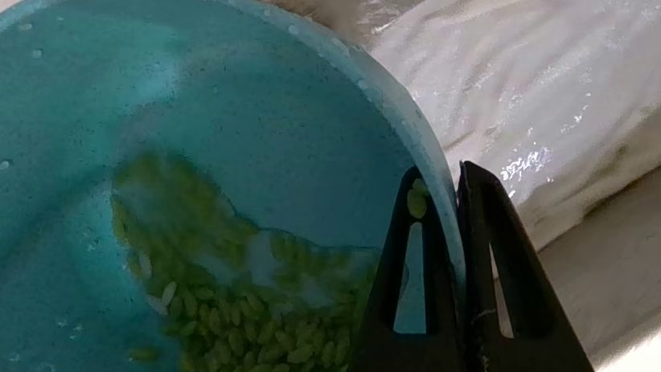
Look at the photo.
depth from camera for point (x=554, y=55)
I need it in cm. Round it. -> Estimated at 48 cm.
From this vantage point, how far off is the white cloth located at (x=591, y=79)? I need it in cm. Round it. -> Around 47 cm.
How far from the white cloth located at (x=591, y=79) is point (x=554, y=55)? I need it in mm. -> Close to 42 mm.
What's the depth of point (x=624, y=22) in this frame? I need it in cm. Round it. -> It's 45 cm away.
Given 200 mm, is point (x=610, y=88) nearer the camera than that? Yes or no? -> No.
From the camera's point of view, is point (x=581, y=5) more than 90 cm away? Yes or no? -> No.
